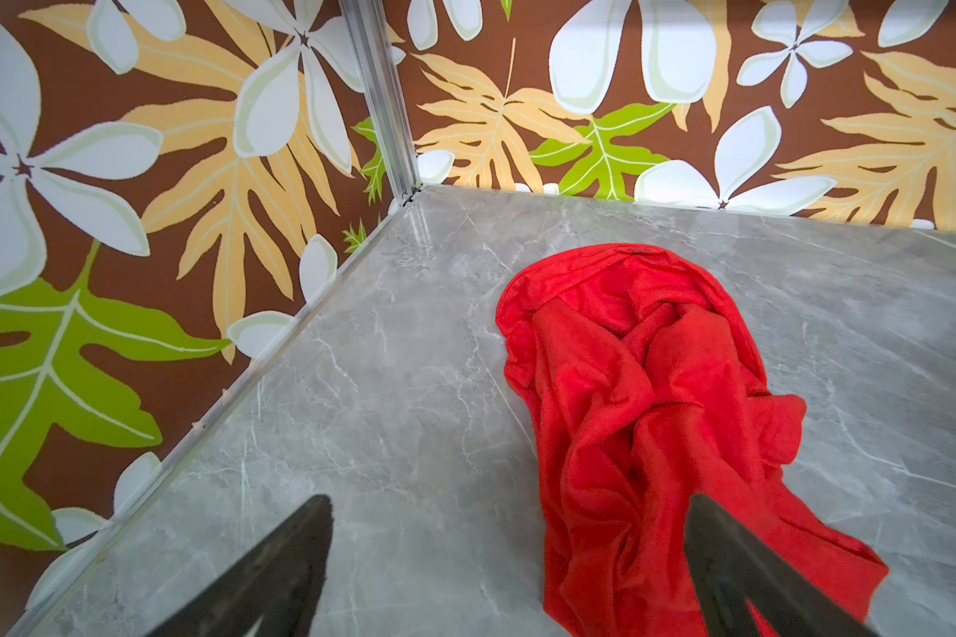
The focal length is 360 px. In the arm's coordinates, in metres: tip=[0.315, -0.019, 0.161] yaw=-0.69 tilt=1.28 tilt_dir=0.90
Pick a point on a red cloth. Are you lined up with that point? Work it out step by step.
Red cloth: pixel (635, 370)
Where the gripper would land if lowered straight down: (517, 623)
Gap right in the picture ≈ 0.075 m
Gap up in the picture ≈ 0.099 m
Picture right, in the arm's axes = (cos(yaw), sin(yaw)) = (cos(-0.69), sin(-0.69)) = (0.771, -0.637)
Picture up, in the arm's axes = (-sin(yaw), cos(yaw)) = (0.637, 0.771)
Move = gap right × picture right + gap up × picture up = 0.075 × (0.771, -0.637) + 0.099 × (0.637, 0.771) = (0.121, 0.029) m
Goal = tip + move = (0.315, -0.019) + (0.121, 0.029) = (0.436, 0.010) m
Length of the move = √(0.121² + 0.029²) = 0.124 m
Lined up (within 0.02 m)? 0.124 ≥ 0.02, so no
